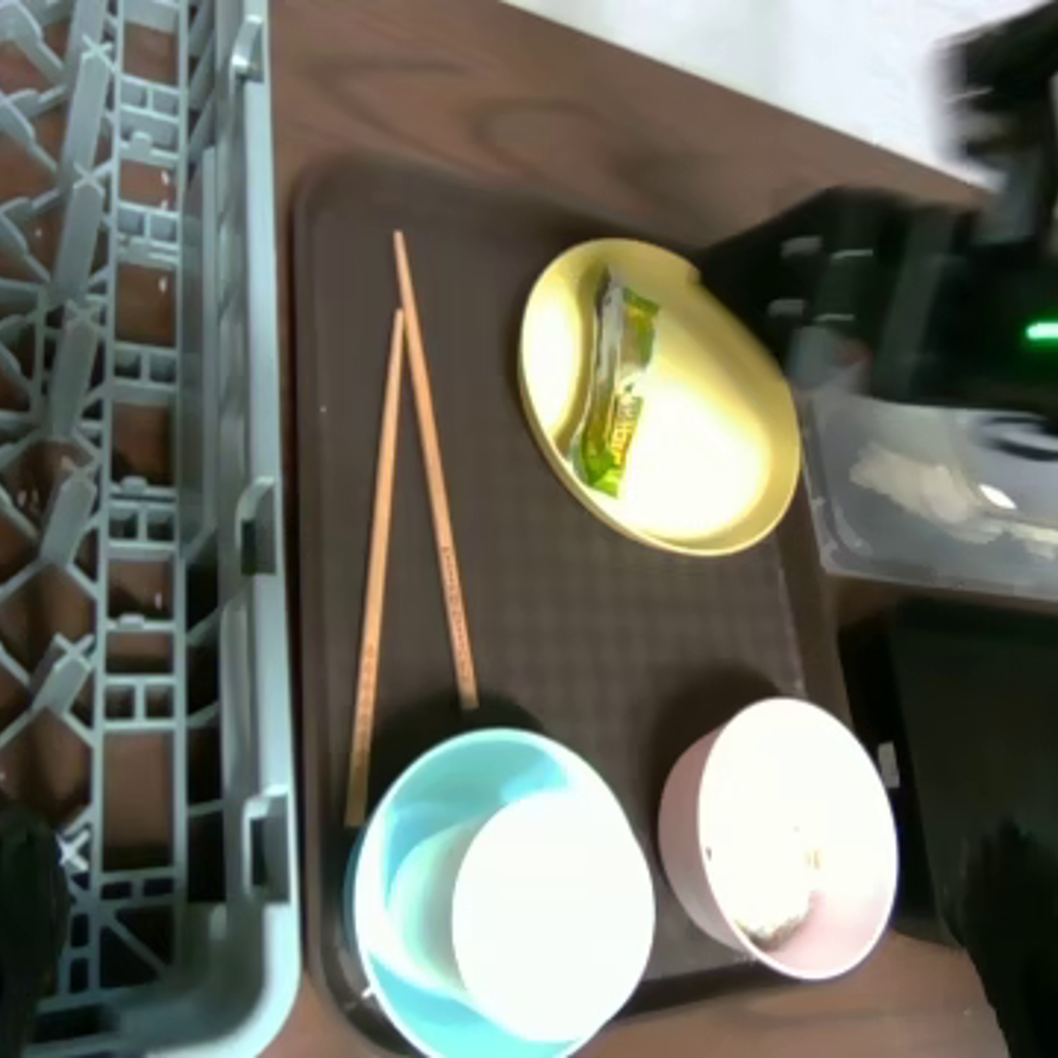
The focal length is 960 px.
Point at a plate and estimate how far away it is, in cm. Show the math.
Location: (715, 456)
Endpoints: (541, 276), (768, 534)
Size in the image = sqrt((768 - 541)**2 + (534 - 276)**2) = 344 px
True size ~ 18.4 cm
Distance = focal length * true size / size in the image = 960 * 18.4 / 344 = 51.3 cm
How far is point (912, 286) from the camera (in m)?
0.31
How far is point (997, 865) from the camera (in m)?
0.09
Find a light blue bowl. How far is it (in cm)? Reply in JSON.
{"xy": [501, 765], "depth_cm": 36.8}
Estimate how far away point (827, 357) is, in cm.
33.9
